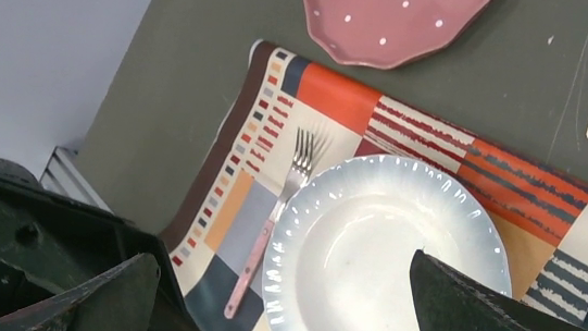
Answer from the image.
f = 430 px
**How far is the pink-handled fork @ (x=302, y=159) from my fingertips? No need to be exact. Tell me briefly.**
29 centimeters.

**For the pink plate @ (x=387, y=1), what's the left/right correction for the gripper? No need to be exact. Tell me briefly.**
About 9 centimeters right.

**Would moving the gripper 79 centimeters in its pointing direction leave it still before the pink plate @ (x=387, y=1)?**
no

